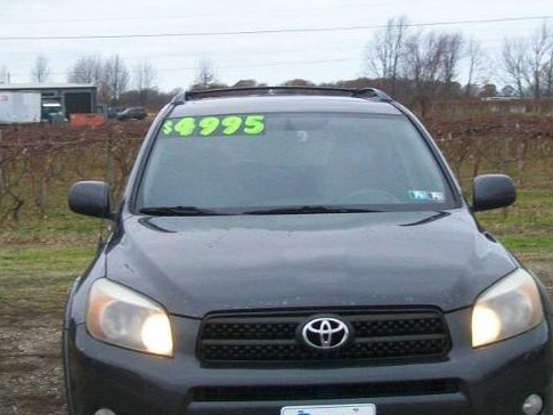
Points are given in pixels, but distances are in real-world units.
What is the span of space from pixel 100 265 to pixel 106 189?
1081 mm

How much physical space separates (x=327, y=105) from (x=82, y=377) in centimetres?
242

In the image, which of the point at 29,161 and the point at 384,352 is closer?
the point at 384,352

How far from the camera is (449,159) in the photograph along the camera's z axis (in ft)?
75.4

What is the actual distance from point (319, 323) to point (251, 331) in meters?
0.23

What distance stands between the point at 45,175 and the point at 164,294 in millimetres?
15657

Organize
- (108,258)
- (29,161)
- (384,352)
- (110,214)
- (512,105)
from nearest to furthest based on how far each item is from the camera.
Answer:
(384,352) < (108,258) < (110,214) < (29,161) < (512,105)

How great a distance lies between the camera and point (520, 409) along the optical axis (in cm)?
358

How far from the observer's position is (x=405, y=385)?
3.47 m

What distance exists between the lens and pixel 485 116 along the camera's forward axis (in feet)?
104

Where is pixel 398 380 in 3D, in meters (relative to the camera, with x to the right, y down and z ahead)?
(0.40, 0.57, 3.45)

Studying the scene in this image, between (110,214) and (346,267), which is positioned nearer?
(346,267)

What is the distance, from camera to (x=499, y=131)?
2252cm

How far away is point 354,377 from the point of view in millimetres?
3437

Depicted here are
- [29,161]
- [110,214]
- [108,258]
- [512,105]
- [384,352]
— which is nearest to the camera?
[384,352]

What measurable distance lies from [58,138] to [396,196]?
17823mm

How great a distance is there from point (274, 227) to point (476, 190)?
1277 mm

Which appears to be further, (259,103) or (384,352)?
(259,103)

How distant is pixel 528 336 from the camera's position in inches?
145

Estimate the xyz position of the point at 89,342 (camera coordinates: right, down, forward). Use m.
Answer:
(-0.66, 0.48, 3.69)

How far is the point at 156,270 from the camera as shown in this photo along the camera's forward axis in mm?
3821

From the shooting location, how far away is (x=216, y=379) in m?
3.44

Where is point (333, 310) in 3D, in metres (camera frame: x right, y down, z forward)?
(0.19, 0.35, 3.52)
